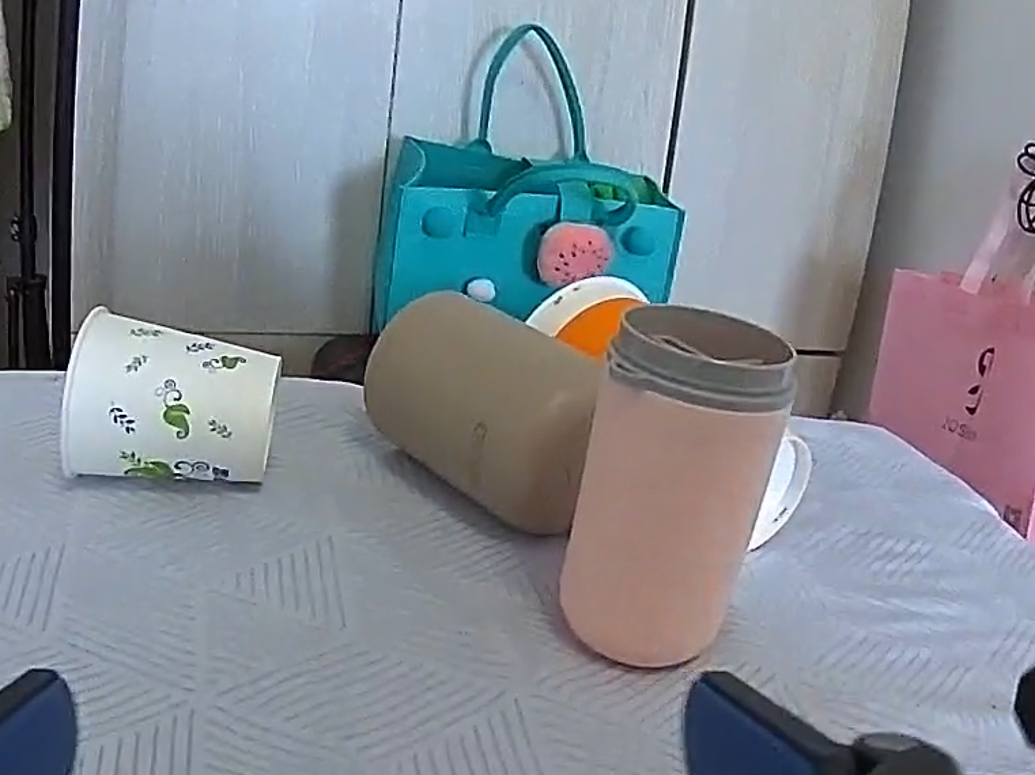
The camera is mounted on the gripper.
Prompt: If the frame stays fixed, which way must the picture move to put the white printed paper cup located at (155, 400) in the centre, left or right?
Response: right

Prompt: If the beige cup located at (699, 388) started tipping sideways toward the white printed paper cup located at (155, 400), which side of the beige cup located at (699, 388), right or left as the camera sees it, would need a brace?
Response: left

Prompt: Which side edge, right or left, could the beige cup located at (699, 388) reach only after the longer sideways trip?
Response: left

